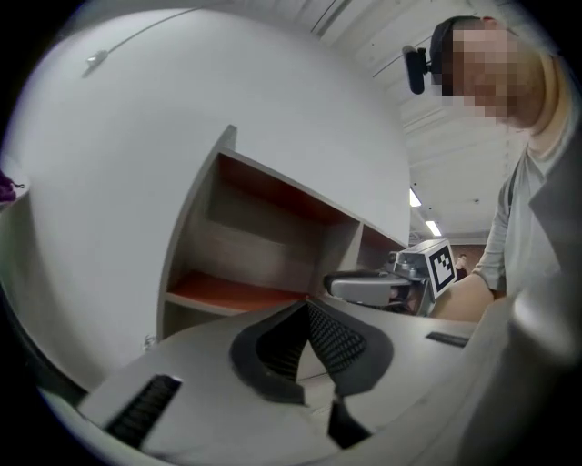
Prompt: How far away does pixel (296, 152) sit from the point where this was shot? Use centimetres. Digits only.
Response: 37.4

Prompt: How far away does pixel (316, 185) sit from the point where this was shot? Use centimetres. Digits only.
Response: 39.7

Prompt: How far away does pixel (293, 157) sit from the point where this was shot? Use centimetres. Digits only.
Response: 36.7

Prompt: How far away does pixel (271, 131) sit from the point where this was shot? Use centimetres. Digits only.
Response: 33.9

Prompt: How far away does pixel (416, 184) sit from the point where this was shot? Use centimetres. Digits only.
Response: 201.6

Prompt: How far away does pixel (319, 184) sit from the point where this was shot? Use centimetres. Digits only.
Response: 40.4

